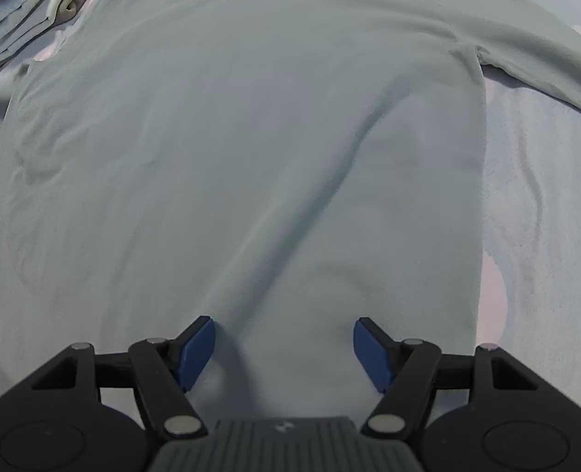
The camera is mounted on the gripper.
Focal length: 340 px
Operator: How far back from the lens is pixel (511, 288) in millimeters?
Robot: 159
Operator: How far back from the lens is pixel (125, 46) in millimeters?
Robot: 302
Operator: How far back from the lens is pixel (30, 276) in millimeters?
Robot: 232
